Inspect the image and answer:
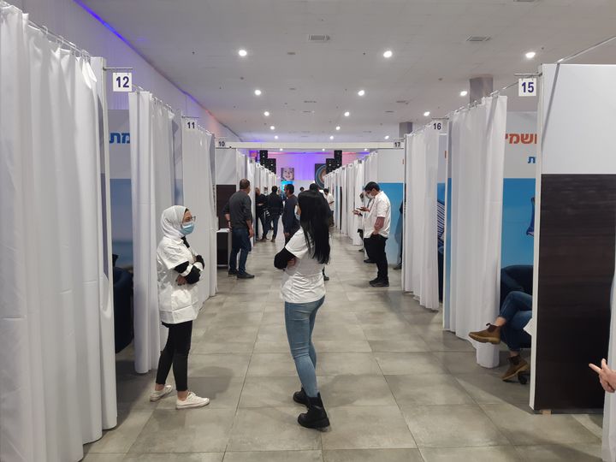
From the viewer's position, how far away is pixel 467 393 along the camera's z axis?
3342 millimetres

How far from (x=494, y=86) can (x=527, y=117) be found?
9682mm

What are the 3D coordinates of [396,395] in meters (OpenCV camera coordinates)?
(0.63, 1.16, 3.32)

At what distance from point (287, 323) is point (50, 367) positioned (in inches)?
49.7

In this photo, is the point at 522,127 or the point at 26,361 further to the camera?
the point at 522,127

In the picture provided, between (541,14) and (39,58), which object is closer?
(39,58)

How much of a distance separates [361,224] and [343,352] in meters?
6.98

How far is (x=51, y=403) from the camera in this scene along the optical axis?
90.0 inches

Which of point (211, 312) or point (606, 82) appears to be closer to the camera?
point (606, 82)

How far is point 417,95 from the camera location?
1415cm

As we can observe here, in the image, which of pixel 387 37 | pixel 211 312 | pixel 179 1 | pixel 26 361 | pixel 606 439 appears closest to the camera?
pixel 26 361

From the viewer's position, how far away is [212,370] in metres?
3.79

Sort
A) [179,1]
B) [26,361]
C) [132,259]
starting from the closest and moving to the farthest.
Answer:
[26,361] < [132,259] < [179,1]

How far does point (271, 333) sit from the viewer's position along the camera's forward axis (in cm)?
476

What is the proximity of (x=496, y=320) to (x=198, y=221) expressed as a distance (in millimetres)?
3478

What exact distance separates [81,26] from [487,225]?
21.7 ft

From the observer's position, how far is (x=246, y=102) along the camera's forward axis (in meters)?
14.9

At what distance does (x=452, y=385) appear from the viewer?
349 centimetres

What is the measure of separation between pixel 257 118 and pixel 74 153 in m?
16.1

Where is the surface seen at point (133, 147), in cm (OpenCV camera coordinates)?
(-132, -63, 356)

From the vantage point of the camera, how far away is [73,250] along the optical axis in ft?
8.27

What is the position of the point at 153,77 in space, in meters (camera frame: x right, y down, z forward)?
(-3.56, -3.54, 10.83)

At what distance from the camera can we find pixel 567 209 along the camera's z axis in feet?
9.61
